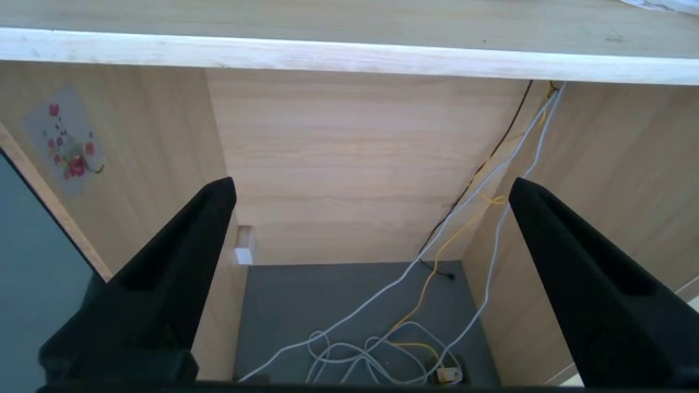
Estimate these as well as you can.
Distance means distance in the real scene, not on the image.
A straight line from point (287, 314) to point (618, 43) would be 98.0 cm long.
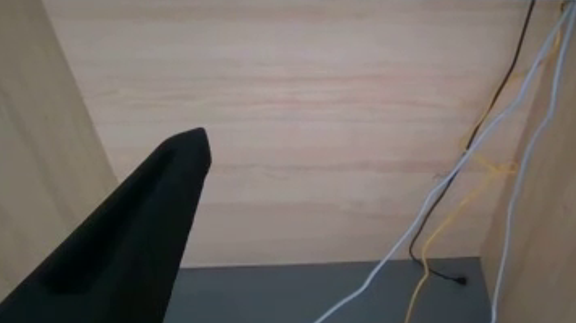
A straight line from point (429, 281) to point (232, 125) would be 54.0 cm long.
